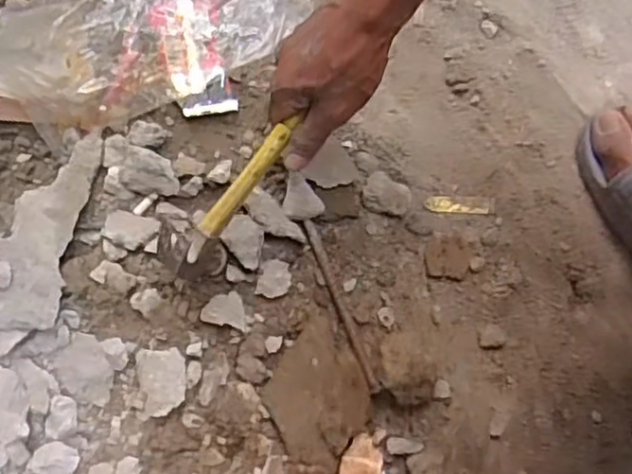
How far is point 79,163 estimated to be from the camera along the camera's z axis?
57.0 cm

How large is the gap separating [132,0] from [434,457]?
479 mm

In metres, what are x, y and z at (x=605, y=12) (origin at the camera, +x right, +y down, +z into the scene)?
(0.275, -0.214, 0.622)

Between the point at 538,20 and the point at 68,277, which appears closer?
the point at 68,277

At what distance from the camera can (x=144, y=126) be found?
1.911 ft

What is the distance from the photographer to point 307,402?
560 millimetres

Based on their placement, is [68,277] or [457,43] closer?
[68,277]

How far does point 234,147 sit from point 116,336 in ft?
0.65

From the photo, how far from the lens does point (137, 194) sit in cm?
58.3

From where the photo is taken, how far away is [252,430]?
56.3cm

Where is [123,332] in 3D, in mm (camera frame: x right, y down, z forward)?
(-164, 81, 561)

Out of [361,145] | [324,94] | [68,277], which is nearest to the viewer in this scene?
[324,94]

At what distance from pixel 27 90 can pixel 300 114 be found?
0.25 m

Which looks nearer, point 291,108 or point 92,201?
point 291,108

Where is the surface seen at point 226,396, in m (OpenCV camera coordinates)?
(-0.075, 0.134, 0.559)

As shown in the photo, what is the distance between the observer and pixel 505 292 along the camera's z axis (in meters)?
0.59

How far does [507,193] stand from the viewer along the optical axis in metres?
0.60

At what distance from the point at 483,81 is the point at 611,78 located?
117mm

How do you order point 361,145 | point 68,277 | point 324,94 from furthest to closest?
point 361,145 → point 68,277 → point 324,94

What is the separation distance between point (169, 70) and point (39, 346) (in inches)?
10.51

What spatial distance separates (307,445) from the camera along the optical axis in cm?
56.1

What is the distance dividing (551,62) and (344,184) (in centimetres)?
23.1

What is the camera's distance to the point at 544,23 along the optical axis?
619mm
